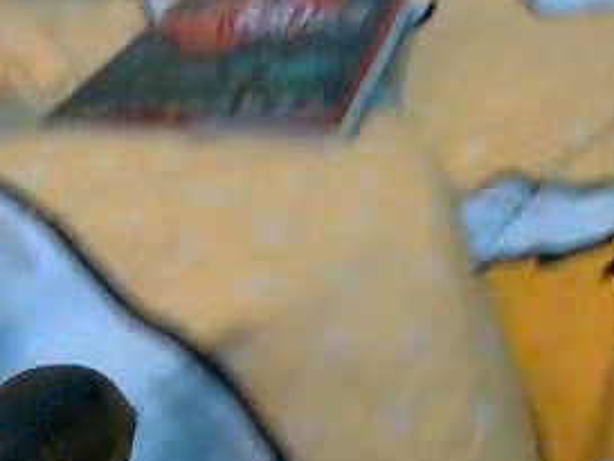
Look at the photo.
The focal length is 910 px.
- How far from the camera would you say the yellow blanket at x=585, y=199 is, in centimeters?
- 38.9 cm
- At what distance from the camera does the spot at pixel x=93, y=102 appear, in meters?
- 0.438 m
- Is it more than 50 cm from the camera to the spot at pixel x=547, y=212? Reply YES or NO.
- NO
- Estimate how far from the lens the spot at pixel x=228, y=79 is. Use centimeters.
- 43.8 cm
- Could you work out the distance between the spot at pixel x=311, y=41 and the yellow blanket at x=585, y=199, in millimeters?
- 161 mm
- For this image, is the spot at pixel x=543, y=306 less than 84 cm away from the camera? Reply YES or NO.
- YES
